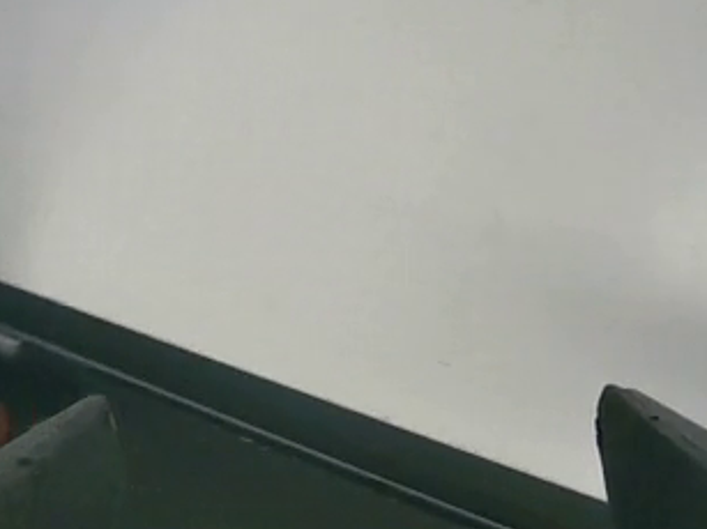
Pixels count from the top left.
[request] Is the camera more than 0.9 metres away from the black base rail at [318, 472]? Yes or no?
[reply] no
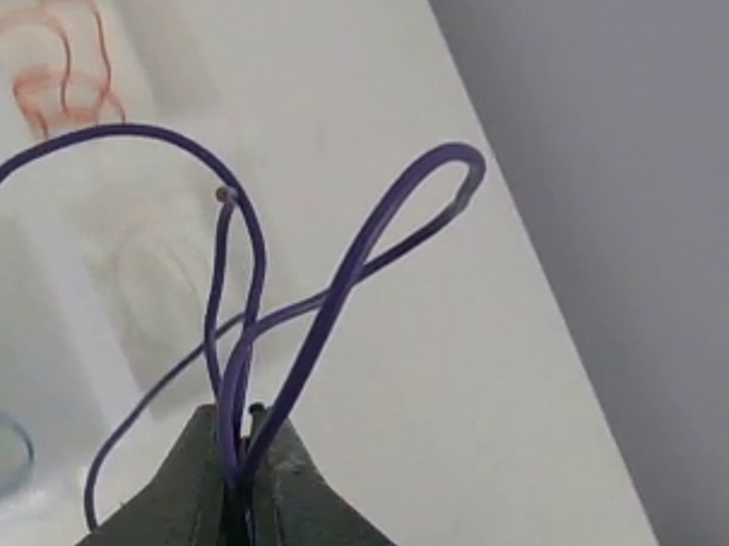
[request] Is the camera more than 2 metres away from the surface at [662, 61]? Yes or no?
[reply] no
